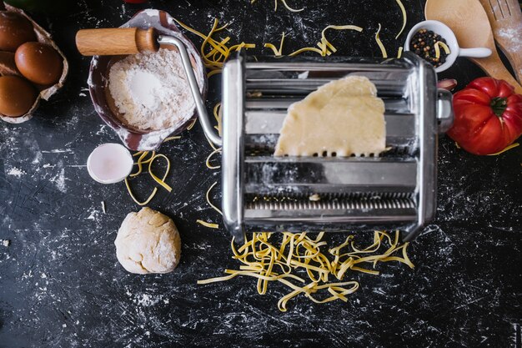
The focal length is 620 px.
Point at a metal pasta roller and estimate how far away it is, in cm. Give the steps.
Position in the image: (328, 178)
Edge pixels: (223, 153), (435, 148)
Span in pixels = sqrt((435 - 223)**2 + (153 - 148)**2) = 212 px
Physical span ~ 18.6 cm
Distance = focal length * physical span / span in pixels = 620 * 18.6 / 212 = 54.4 cm
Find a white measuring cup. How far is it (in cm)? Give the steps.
Position in the image: (449, 42)
Edge pixels: (411, 28), (489, 56)
Span in pixels = sqrt((489 - 411)**2 + (56 - 28)**2) = 83 px
Physical span ~ 9.0 cm
Distance = focal length * physical span / span in pixels = 620 * 9.0 / 83 = 67.2 cm
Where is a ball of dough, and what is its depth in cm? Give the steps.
Position in the image: (148, 243)
Edge pixels: (122, 223), (177, 264)
Span in pixels = sqrt((177 - 122)**2 + (264 - 223)**2) = 69 px
Physical span ~ 7.4 cm
Distance = focal length * physical span / span in pixels = 620 * 7.4 / 69 = 66.5 cm
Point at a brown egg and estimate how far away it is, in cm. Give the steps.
Position in the image: (39, 63)
Edge pixels: (17, 50), (61, 75)
Span in pixels = sqrt((61 - 17)**2 + (75 - 50)**2) = 51 px
Physical span ~ 5.3 cm
Distance = focal length * physical span / span in pixels = 620 * 5.3 / 51 = 64.4 cm
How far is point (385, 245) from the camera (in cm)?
69.9
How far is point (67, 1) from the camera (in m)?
0.689
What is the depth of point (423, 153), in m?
0.539
